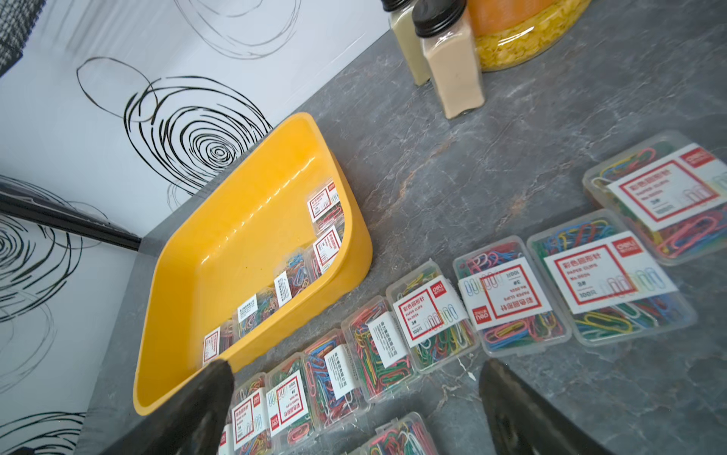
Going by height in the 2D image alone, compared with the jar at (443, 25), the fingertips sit lower.
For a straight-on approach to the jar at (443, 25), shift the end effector 0.07 m right and 0.13 m up.
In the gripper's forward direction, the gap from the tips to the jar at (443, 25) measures 0.19 m.
